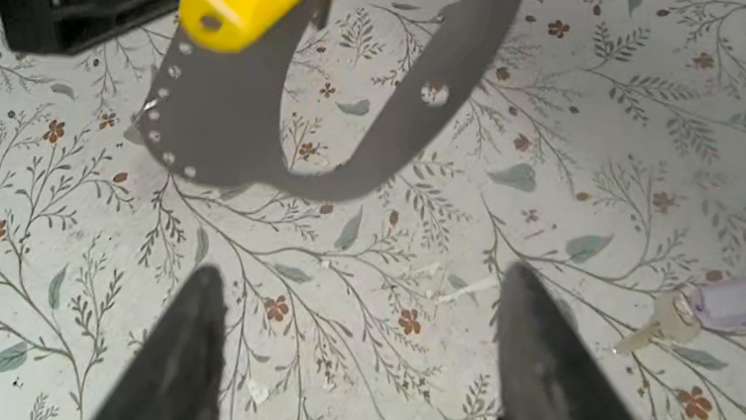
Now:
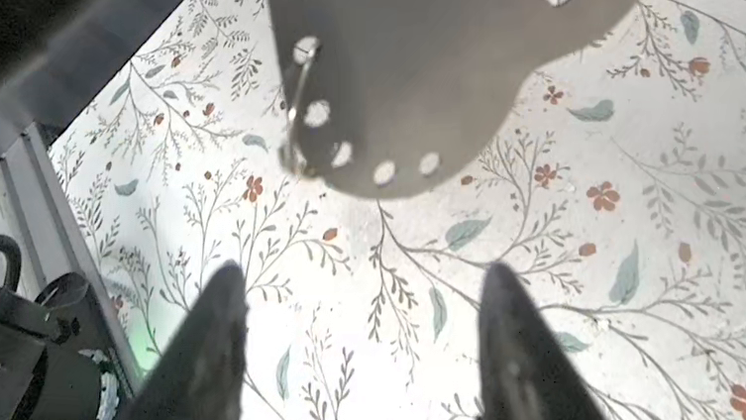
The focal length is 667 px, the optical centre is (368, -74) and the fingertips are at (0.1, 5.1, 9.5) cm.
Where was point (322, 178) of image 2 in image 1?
[123, 133]
